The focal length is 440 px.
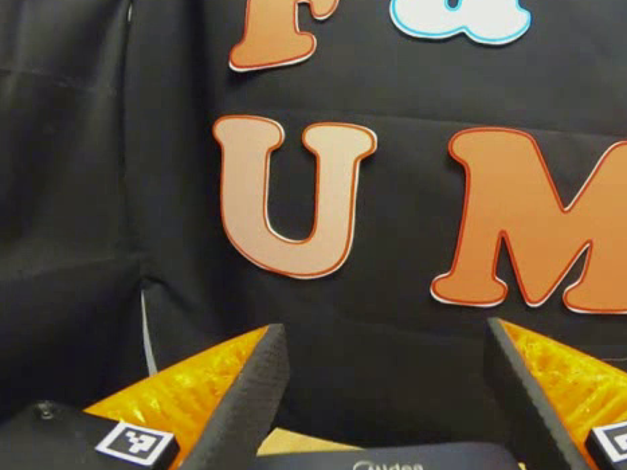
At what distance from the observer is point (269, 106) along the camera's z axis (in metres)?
0.725

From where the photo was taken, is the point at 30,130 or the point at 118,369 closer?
the point at 30,130

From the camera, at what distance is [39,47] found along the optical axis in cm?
60.0

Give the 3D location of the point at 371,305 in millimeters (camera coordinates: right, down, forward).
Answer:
(94, 138, 719)

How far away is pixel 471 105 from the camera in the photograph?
58.8 centimetres

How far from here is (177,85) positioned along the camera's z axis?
817 mm

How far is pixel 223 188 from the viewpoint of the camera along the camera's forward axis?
805 mm

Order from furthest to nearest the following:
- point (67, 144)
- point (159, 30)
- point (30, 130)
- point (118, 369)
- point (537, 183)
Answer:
1. point (118, 369)
2. point (159, 30)
3. point (67, 144)
4. point (30, 130)
5. point (537, 183)

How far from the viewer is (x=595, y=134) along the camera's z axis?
1.705 feet

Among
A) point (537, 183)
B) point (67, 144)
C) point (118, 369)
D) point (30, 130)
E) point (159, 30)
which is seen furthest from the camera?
point (118, 369)

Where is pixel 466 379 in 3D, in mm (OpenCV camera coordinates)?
(247, 295, 676)

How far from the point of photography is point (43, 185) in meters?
0.669

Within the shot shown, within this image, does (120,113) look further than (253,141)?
Yes

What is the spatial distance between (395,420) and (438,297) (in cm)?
31.0

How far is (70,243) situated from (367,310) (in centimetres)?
56.2

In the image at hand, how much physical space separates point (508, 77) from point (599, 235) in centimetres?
31.3

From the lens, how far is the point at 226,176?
795 millimetres

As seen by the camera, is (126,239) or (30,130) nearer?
(30,130)

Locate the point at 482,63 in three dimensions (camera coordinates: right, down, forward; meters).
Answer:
(0.259, -0.293, 0.572)

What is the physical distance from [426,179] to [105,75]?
0.691 metres

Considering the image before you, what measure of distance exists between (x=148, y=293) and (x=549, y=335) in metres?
0.814

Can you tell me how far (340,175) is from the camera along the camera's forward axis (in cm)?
68.8

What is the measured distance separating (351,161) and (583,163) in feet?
1.197
